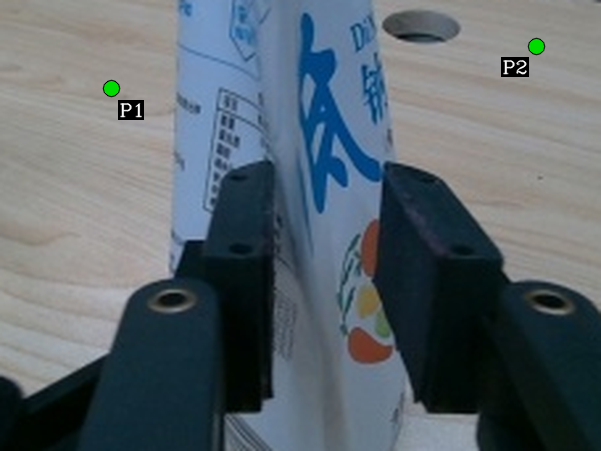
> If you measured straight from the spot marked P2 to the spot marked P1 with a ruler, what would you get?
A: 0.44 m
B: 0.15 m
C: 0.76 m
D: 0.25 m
D
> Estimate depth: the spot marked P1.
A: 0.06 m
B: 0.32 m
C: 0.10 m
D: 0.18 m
B
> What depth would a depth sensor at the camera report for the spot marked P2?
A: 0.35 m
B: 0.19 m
A
